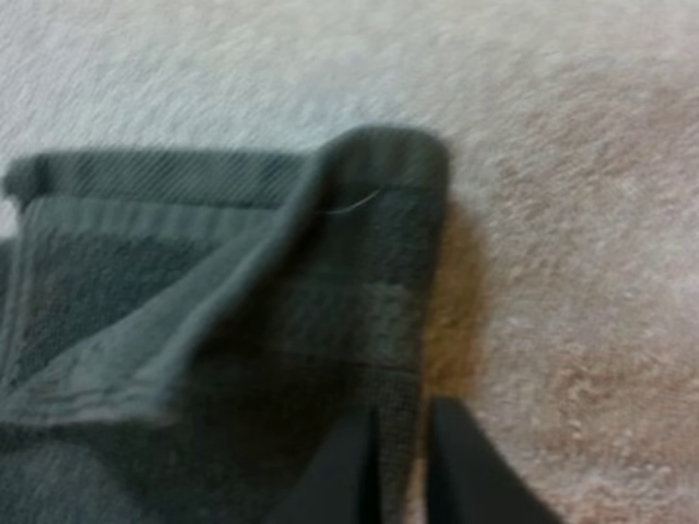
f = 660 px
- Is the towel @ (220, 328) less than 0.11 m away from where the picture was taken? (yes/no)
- No.
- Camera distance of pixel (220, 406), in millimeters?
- Around 154 mm.
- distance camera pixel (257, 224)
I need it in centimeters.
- Around 16.1 cm.
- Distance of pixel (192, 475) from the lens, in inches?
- Around 6.1 in.
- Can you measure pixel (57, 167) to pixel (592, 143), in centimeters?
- Around 16.8 cm.
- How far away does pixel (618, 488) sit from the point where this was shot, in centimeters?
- Around 22.4 cm.
